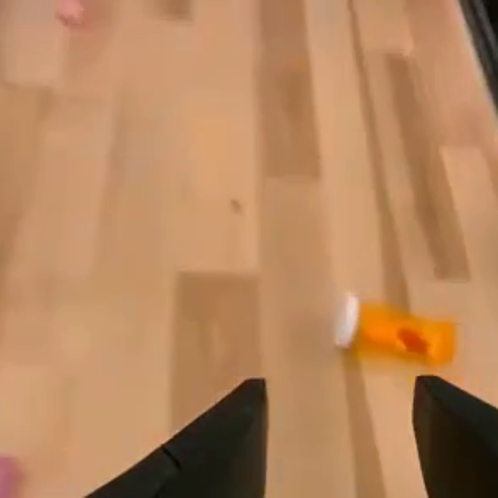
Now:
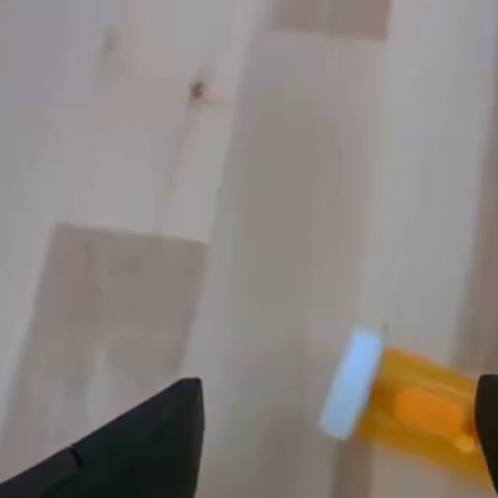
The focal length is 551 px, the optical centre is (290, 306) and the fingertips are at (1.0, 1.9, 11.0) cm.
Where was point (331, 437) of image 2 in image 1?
[340, 346]
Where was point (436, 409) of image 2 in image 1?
[385, 328]
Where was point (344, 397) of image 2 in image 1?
[344, 326]
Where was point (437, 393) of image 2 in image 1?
[385, 320]
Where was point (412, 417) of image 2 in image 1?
[375, 333]
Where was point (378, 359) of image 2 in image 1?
[358, 308]
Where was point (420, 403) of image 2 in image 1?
[378, 327]
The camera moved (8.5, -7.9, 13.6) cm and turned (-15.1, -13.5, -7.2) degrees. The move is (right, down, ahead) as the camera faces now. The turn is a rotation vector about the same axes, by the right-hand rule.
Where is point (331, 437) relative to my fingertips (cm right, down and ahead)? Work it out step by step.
Same point in image 1: (340, 346)
Lens distortion: small
With the camera's turn undone = (340, 346) rotated by (15.1, 13.5, 7.2) degrees = (482, 212)
Parallax in y = 212 - 437 = -225 px
Pixels from centre = 212 - 306 = -94 px
Depth = (focal length * move down - pixels from centre * move ahead) / parallax = (551 * (-7.9) - (-94) * 13.6) / (-225) = (-4352.9 - (-1278.4)) / (-225) = -3074.5 / (-225) = 13.7 cm
Right of the camera = (x - centre x) * depth / focal length = (331 - 290) * 13.7 / 551 = 1.0 cm
Down from the camera = (y - centre y) * depth / focal length = (437 - 306) * 13.7 / 551 = 3.3 cm
From the fingertips = (right, down, depth) - fingertips = (1.0, 3.3, 13.7) - (1.0, 1.9, 11.0) = (0.0, 1.4, 2.7) cm
Is that point where the fingertips would close? no
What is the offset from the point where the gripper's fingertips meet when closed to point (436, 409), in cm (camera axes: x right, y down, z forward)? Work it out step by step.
Same point in image 1: (385, 328)
Lens distortion: small
With the camera's turn undone = (385, 328) rotated by (15.1, 13.5, 7.2) degrees = (537, 198)
Parallax in y = 198 - 409 = -211 px
Pixels from centre = 198 - 306 = -108 px
Depth = (focal length * move down - pixels from centre * move ahead) / parallax = (551 * (-7.9) - (-108) * 13.6) / (-211) = (-4352.9 - (-1468.8)) / (-211) = -2884.1 / (-211) = 13.7 cm
Right of the camera = (x - centre x) * depth / focal length = (436 - 290) * 13.7 / 551 = 3.6 cm
Down from the camera = (y - centre y) * depth / focal length = (409 - 306) * 13.7 / 551 = 2.6 cm
From the fingertips = (right, down, depth) - fingertips = (3.6, 2.6, 13.7) - (1.0, 1.9, 11.0) = (2.6, 0.7, 2.7) cm
Is that point where the fingertips would close? no
